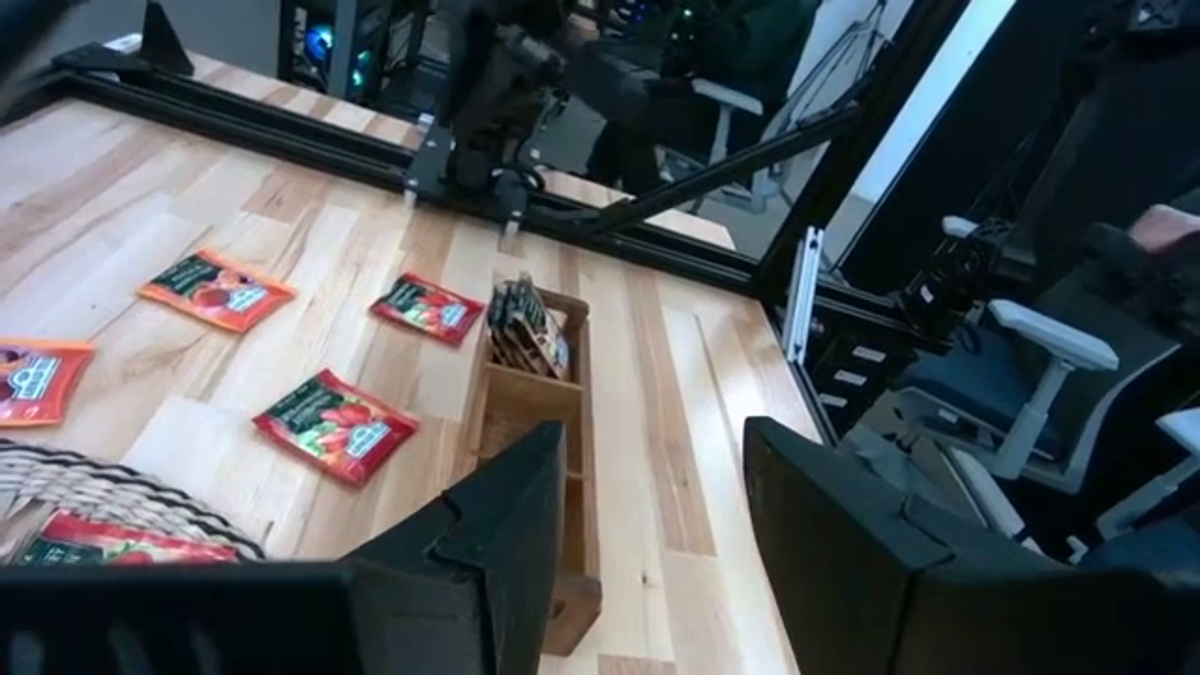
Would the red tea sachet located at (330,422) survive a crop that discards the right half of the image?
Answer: Yes.
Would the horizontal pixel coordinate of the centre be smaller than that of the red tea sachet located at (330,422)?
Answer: No.
